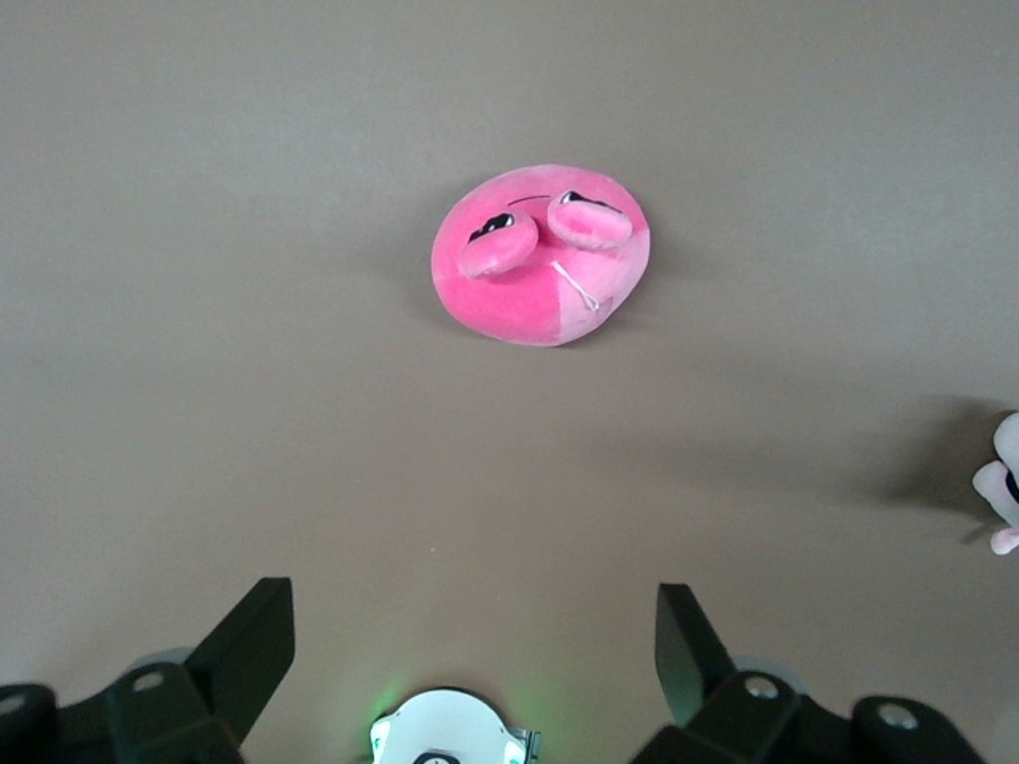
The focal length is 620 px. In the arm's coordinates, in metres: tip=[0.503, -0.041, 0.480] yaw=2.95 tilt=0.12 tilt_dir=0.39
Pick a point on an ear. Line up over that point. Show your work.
Ear: pixel (503, 242)
Spot straight below the gripper: (548, 381)
Offset right in the picture ≈ -0.021 m
Offset up in the picture ≈ 0.121 m
Picture right, in the arm's axes = (cos(yaw), sin(yaw)) = (cos(2.95), sin(2.95)) = (-0.982, 0.190)
Picture up, in the arm's axes = (-sin(yaw), cos(yaw)) = (-0.190, -0.982)
Move = offset right × picture right + offset up × picture up = -0.021 × (-0.982, 0.190) + 0.121 × (-0.190, -0.982) = (-0.002, -0.123) m
Target = tip + move = (0.503, -0.041) + (-0.002, -0.123) = (0.501, -0.164) m
Length of the move = √((-0.002)² + (-0.123)²) = 0.123 m
Lined up before moving (within 0.02 m)? 0.123 ≥ 0.02, so no
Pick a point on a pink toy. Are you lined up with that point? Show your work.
Pink toy: pixel (538, 253)
Spot straight below the gripper: (548, 381)
Offset right in the picture ≈ 0.001 m
Offset up in the picture ≈ 0.115 m
Picture right, in the arm's axes = (cos(yaw), sin(yaw)) = (cos(2.95), sin(2.95)) = (-0.982, 0.190)
Picture up, in the arm's axes = (-sin(yaw), cos(yaw)) = (-0.190, -0.982)
Move = offset right × picture right + offset up × picture up = 0.001 × (-0.982, 0.190) + 0.115 × (-0.190, -0.982) = (-0.023, -0.113) m
Target = tip + move = (0.503, -0.041) + (-0.023, -0.113) = (0.480, -0.154) m
Length of the move = √((-0.023)² + (-0.113)²) = 0.115 m
Lined up (within 0.02 m)? 0.115 ≥ 0.02, so no
